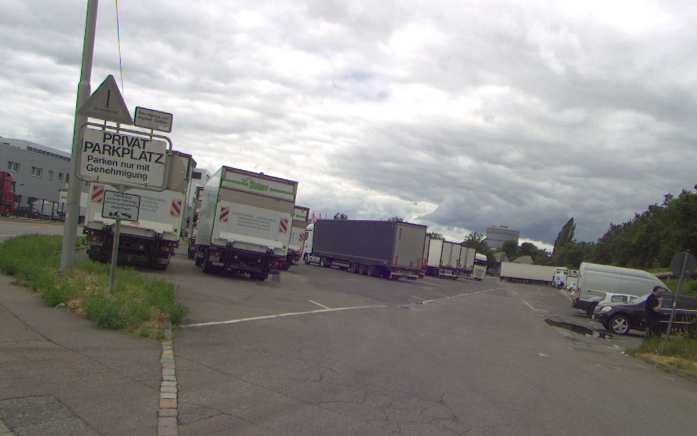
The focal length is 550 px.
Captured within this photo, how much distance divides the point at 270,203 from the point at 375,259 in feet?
68.0

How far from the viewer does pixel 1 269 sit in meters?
12.3

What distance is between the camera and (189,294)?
12036mm

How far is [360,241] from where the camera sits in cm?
4138

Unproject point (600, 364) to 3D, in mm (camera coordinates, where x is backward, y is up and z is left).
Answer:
(-10536, -2833, -5083)

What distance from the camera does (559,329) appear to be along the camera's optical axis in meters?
18.7

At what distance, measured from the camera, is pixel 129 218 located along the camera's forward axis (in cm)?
939

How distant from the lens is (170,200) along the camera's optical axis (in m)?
16.8

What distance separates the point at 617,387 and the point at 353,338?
4215 millimetres

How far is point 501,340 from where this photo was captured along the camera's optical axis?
11.9 metres

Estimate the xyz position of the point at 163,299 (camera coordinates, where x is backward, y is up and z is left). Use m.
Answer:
(-8.51, -1.22, 2.82)

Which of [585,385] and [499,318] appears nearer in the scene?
[585,385]

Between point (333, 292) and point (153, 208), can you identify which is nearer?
point (153, 208)

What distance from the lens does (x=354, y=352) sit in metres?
7.91

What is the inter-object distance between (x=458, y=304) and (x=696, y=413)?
17379 millimetres

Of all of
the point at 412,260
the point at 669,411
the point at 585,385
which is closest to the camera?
the point at 669,411

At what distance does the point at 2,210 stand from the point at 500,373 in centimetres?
5337

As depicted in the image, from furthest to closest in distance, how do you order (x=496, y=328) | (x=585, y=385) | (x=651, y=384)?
(x=496, y=328) → (x=651, y=384) → (x=585, y=385)

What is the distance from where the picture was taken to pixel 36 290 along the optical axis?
9695 mm

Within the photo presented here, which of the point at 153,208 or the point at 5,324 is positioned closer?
the point at 5,324

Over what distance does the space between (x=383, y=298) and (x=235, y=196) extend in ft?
23.0

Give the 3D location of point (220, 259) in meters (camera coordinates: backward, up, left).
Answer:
(-20.18, -1.49, 4.62)

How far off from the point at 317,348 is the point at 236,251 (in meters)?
11.3
